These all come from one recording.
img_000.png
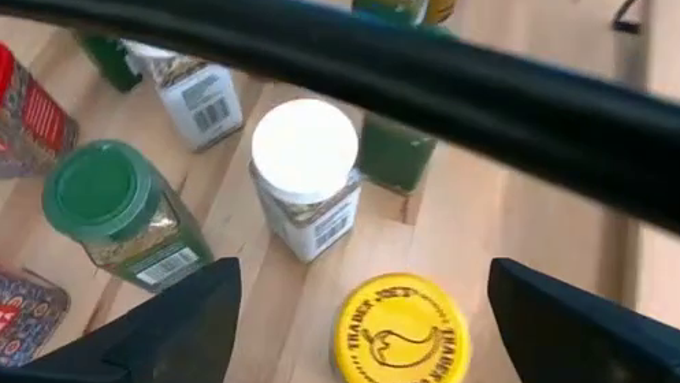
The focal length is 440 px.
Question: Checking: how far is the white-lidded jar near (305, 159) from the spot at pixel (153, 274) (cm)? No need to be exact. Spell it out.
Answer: Eleven centimetres.

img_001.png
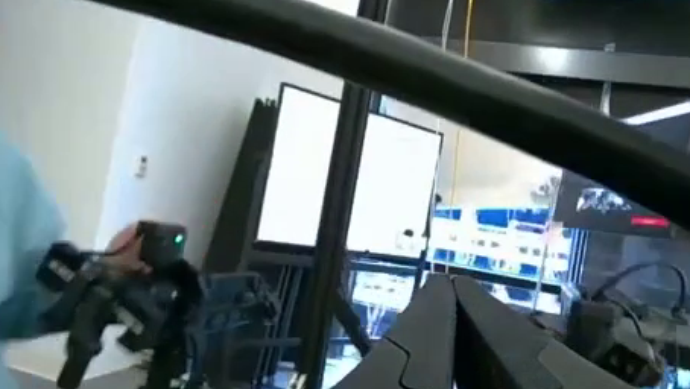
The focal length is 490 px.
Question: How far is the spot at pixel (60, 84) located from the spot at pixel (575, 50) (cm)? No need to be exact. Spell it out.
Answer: Two hundred forty-three centimetres.

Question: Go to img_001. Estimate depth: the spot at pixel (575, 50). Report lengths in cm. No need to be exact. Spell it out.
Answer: Two hundred thirty-two centimetres.

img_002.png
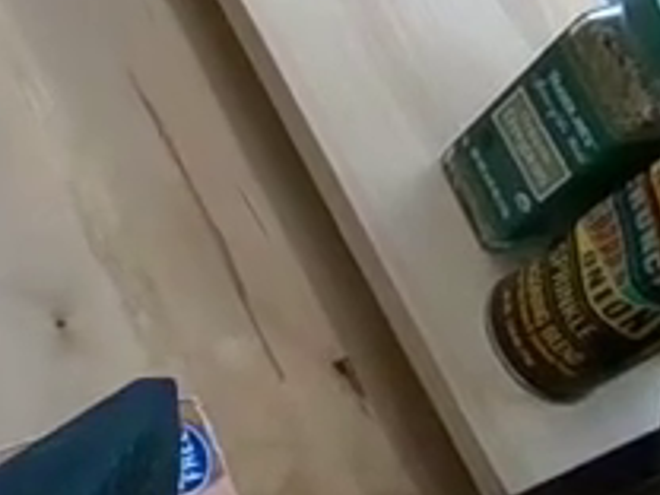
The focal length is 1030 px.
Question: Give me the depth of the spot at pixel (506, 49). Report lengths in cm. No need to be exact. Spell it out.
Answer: Forty-two centimetres.

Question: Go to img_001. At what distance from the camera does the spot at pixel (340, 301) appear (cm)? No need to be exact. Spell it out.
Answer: Sixty-six centimetres.

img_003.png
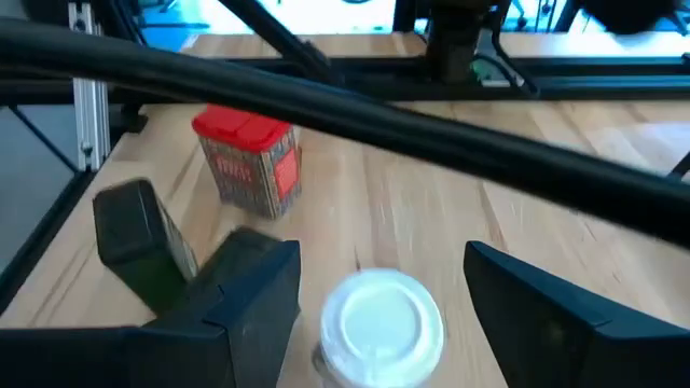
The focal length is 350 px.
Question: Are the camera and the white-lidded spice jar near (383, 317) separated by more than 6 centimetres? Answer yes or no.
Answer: Yes.

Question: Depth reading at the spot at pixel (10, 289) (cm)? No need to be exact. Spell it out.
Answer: Twenty-five centimetres.

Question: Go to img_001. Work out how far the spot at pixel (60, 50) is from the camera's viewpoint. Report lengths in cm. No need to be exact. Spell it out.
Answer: Two hundred forty-four centimetres.

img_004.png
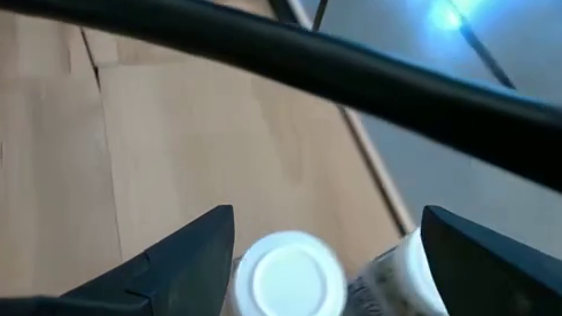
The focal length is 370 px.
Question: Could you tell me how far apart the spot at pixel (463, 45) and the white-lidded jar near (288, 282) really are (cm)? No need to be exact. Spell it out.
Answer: Two hundred twenty centimetres.

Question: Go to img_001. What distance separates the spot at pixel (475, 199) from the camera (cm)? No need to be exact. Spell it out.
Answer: Two hundred sixty-seven centimetres.

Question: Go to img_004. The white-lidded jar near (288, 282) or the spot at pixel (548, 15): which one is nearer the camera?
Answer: The white-lidded jar near (288, 282).

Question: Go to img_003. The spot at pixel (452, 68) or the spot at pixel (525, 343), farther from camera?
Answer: The spot at pixel (452, 68).

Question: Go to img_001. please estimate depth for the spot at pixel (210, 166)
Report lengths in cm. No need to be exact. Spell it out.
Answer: Two hundred seventy-eight centimetres.

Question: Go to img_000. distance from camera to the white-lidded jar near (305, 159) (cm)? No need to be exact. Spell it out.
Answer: Eighteen centimetres.

